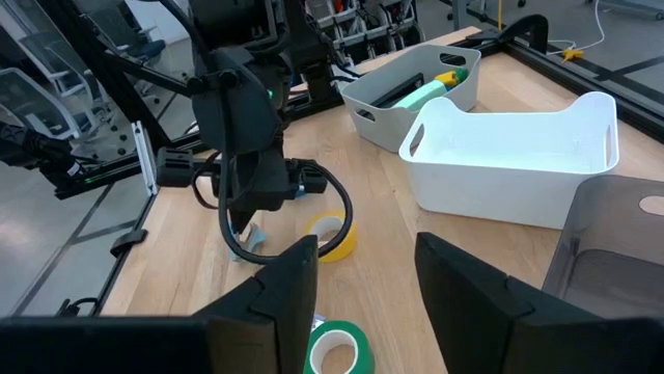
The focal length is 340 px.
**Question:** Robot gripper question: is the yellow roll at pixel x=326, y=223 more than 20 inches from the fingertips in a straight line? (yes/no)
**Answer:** no

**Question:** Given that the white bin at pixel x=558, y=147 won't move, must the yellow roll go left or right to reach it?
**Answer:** right

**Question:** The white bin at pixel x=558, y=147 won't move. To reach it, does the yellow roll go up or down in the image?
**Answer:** up

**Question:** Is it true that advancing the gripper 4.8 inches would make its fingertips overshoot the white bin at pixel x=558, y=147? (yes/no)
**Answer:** no

